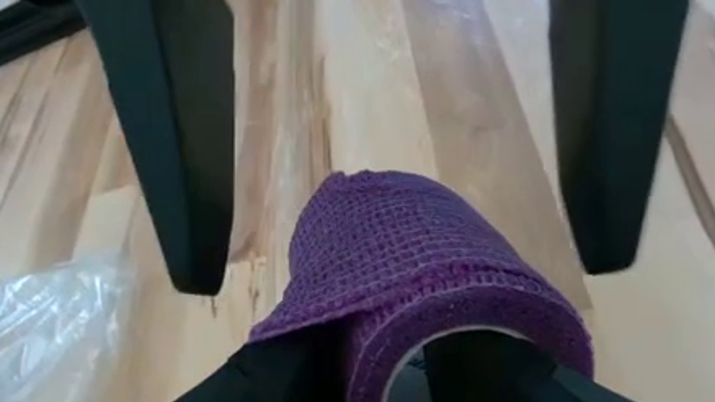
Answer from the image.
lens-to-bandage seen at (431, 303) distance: 83 mm
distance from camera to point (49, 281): 293 mm
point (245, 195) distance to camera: 283 mm
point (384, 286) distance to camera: 86 mm
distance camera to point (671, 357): 179 mm
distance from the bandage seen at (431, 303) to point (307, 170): 202 mm
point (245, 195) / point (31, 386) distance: 149 mm
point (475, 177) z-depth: 244 mm
